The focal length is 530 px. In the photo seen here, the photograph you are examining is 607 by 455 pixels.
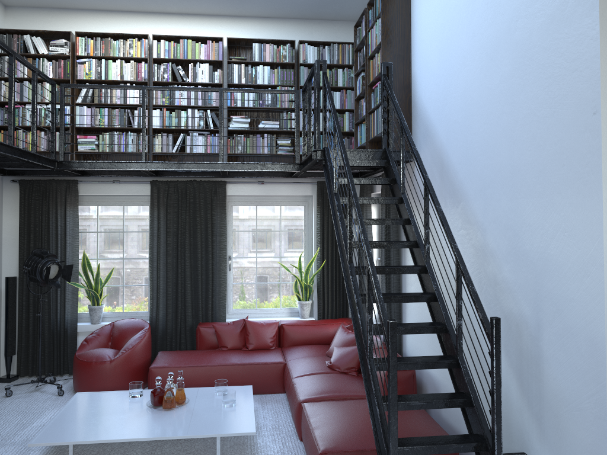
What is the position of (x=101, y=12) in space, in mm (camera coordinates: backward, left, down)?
(-6611, 2548, -2447)

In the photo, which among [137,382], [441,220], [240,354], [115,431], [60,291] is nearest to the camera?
[441,220]

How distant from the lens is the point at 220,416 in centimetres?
437

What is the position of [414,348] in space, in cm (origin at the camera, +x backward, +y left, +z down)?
(-491, -104, 132)

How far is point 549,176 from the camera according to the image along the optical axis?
2.77m

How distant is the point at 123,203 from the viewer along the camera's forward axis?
21.9 feet

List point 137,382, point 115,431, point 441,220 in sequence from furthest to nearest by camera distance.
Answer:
point 137,382 → point 115,431 → point 441,220

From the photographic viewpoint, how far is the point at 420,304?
15.6 feet

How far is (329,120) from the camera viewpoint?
262 inches

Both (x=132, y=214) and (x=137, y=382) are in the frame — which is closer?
(x=137, y=382)

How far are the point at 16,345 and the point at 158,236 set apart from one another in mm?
2144

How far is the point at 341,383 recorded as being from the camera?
478cm

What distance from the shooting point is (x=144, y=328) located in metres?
6.06

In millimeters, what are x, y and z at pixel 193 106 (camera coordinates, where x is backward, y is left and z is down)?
(-6442, 1349, -1228)

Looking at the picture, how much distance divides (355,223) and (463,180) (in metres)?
0.87

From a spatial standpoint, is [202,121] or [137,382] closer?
[137,382]

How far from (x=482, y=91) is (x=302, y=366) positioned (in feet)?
10.7

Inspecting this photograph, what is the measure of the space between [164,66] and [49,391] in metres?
3.97

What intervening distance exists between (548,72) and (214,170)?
3.78 meters

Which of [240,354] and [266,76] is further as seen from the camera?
[266,76]

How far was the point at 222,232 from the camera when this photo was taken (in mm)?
6617

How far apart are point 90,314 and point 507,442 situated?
16.5 ft

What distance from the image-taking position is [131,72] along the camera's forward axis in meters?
6.37
